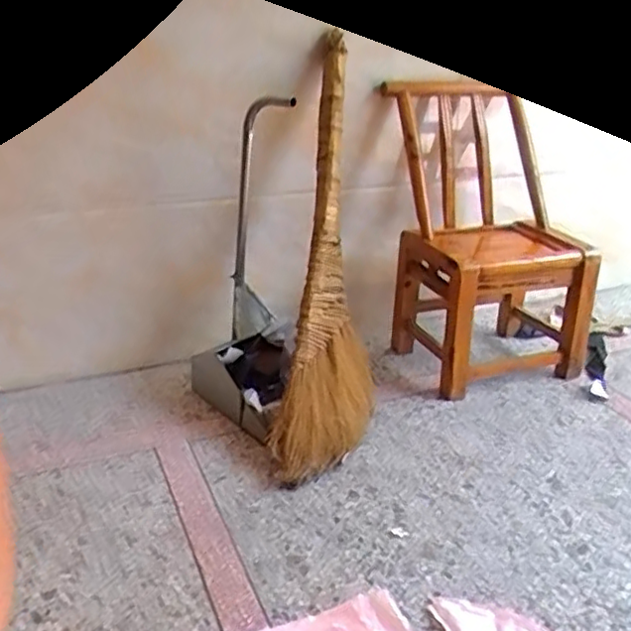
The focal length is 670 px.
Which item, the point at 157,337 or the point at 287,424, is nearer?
the point at 287,424

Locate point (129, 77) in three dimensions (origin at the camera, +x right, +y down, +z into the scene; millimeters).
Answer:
(-379, -484, 1366)

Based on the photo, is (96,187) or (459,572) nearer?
(459,572)

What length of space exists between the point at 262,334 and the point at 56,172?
55.8 centimetres

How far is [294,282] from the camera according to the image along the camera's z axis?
1445 mm

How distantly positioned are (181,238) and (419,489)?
722 mm

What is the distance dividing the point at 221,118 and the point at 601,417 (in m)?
0.988

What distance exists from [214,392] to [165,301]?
0.240 m

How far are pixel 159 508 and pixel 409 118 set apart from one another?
3.203 ft

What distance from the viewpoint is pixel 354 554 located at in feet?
3.526

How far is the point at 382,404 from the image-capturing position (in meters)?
1.484

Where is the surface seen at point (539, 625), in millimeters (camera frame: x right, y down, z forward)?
(312, 433, 937)

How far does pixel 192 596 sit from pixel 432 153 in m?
1.133

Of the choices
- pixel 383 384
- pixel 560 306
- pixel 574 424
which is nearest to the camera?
pixel 574 424

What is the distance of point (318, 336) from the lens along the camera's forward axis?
134.2cm

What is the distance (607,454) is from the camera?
1290mm

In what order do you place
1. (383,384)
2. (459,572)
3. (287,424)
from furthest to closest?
(383,384), (287,424), (459,572)

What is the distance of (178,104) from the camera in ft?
4.507

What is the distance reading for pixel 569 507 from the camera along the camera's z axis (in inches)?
46.21

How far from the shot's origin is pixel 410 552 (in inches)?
42.20

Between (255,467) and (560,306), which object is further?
(560,306)

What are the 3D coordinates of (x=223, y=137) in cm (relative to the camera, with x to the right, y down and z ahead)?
(-18.5, -35.9, 135.4)

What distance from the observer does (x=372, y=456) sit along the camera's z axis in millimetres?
1288
